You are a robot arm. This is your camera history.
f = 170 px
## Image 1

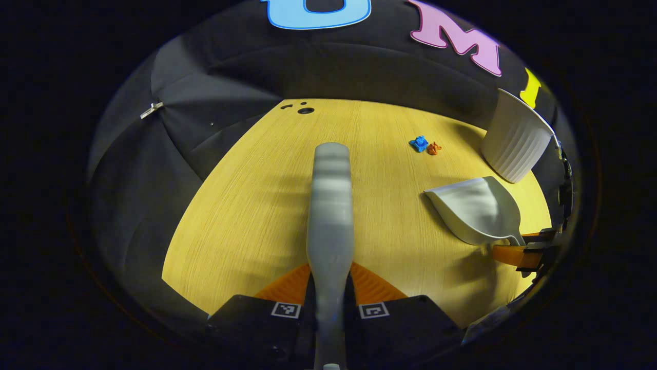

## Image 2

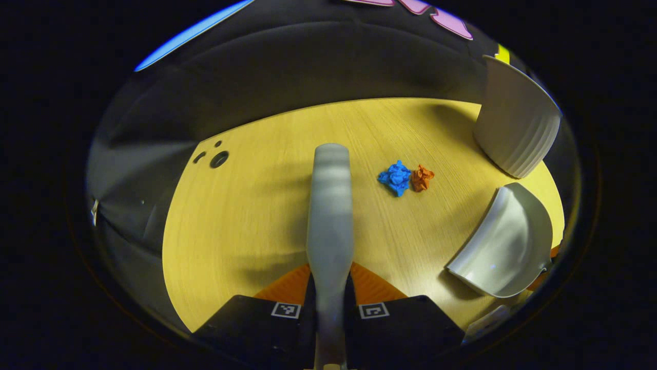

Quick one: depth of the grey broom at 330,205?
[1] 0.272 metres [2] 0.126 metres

[2]

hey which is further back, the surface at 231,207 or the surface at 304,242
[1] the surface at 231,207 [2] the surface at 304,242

[1]

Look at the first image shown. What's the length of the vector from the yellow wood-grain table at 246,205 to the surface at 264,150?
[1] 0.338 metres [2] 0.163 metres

[2]

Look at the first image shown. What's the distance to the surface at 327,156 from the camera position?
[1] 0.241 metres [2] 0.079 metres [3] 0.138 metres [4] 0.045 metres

[3]

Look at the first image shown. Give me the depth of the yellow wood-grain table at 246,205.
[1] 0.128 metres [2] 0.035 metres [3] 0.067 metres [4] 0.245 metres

[4]

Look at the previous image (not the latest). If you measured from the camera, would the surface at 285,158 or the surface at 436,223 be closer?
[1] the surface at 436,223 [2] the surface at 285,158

[1]

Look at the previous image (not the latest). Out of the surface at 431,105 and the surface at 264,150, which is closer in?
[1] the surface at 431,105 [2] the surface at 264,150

[2]

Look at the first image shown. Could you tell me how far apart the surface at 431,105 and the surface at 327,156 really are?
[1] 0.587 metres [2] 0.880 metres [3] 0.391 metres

[1]

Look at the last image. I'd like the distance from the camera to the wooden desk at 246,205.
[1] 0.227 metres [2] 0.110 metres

[1]

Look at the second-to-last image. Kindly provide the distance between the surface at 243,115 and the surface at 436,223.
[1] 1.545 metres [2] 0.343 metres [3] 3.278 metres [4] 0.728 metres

[4]

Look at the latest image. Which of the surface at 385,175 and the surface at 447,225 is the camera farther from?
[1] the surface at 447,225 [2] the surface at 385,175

[2]

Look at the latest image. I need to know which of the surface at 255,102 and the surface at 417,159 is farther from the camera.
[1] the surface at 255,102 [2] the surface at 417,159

[1]

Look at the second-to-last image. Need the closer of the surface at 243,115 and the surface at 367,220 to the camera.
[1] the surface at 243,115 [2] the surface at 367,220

[2]

